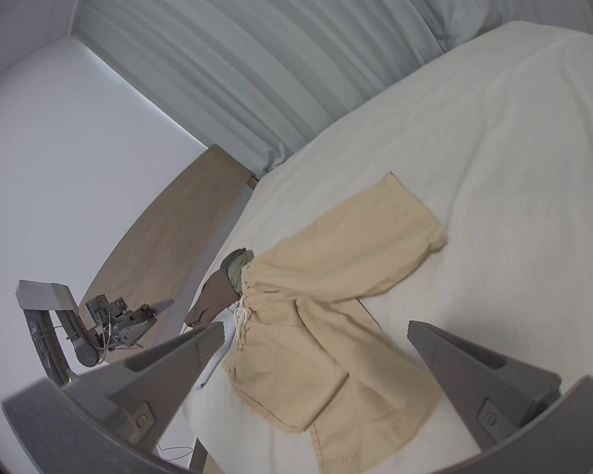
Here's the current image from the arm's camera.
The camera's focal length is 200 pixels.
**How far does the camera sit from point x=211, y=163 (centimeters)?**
131 centimeters

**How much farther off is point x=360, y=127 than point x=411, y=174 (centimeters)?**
36 centimeters

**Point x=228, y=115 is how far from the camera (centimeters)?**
115 centimeters

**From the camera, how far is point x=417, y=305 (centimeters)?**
20 centimeters

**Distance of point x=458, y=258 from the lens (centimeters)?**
18 centimeters

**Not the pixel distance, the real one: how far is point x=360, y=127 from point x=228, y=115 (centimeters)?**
94 centimeters

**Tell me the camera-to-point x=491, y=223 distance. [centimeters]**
16 centimeters

